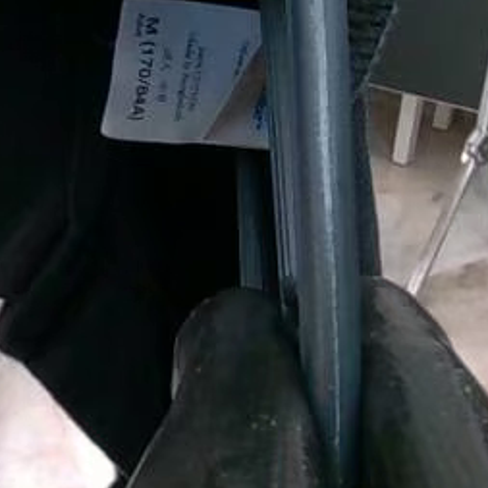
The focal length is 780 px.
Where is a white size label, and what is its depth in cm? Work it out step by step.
Location: (186, 72)
Opposite edges: (184, 143), (193, 2)
Size in the image = sqrt((193 - 184)^2 + (143 - 2)^2) = 141 px
True size: about 2.1 cm
Depth = focal length * true size / size in the image = 780 * 2.1 / 141 = 11.6 cm
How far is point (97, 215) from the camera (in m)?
0.151
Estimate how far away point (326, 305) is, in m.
0.070
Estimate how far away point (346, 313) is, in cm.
7.0
